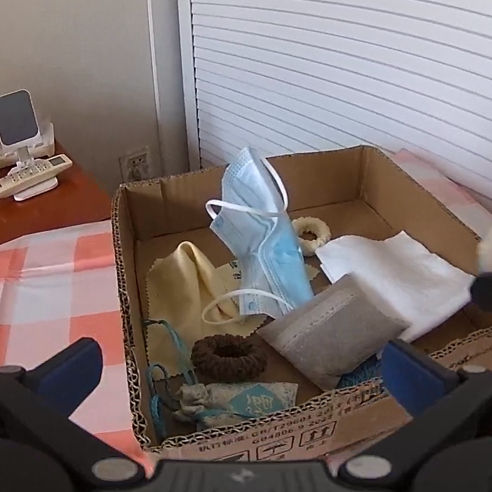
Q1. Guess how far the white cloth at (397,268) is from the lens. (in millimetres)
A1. Roughly 330 mm from the viewpoint.

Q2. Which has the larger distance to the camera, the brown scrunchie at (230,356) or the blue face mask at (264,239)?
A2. The blue face mask, I'd say.

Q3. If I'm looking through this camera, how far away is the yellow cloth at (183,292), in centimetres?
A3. I'd say 30.8 cm.

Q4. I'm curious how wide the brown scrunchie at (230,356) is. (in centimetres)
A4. My estimate is 4.7 cm.

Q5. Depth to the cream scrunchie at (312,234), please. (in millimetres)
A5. Looks like 397 mm.

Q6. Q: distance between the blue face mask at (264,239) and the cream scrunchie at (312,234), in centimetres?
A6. Looks like 8.4 cm.

